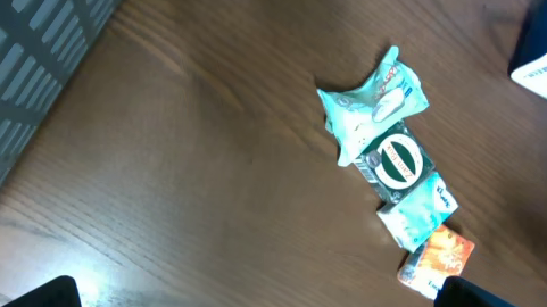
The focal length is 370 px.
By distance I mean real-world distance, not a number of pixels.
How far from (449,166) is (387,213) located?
11.0 centimetres

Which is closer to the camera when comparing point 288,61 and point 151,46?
point 151,46

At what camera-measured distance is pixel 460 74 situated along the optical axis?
17.26 inches

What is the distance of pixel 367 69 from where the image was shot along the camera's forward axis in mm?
404

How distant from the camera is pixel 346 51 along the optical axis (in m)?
0.397

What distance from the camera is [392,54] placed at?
385mm

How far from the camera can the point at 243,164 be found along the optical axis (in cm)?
36.1

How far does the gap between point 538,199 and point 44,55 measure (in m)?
0.540

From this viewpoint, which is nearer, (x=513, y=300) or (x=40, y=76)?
(x=40, y=76)

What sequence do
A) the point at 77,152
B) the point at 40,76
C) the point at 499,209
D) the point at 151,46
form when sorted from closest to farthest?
the point at 40,76 → the point at 77,152 → the point at 151,46 → the point at 499,209

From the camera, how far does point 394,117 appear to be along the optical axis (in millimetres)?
372

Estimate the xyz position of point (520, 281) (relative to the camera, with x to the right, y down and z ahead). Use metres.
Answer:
(0.298, 0.155, 0.452)

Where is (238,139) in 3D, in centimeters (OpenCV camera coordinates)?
(-3.5, -1.4, 36.0)

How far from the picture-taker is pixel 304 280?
14.74 inches

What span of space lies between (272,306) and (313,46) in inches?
10.54

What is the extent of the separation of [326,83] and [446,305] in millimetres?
320

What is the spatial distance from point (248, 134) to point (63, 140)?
0.168m

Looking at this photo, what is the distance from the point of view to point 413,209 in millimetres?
377

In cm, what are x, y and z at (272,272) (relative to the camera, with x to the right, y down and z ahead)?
(-0.2, 11.9, 36.5)

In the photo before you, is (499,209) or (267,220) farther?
(499,209)

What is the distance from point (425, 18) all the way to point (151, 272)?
397mm

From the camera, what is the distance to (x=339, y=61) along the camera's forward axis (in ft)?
1.294

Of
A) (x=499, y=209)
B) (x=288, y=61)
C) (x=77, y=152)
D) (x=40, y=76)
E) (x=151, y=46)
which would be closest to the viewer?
(x=40, y=76)
